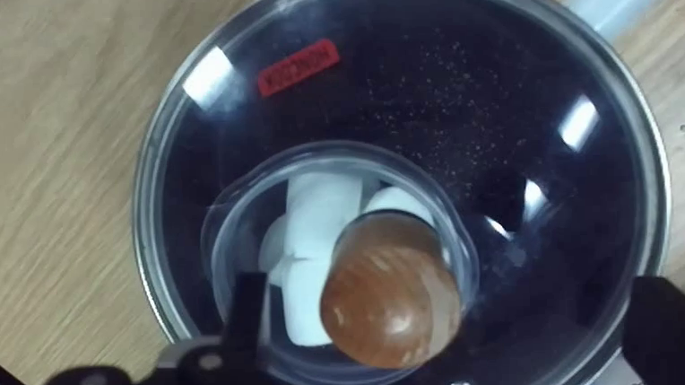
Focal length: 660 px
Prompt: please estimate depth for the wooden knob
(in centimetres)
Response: 14.9 centimetres.

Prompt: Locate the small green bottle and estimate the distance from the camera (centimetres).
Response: Not in the image.

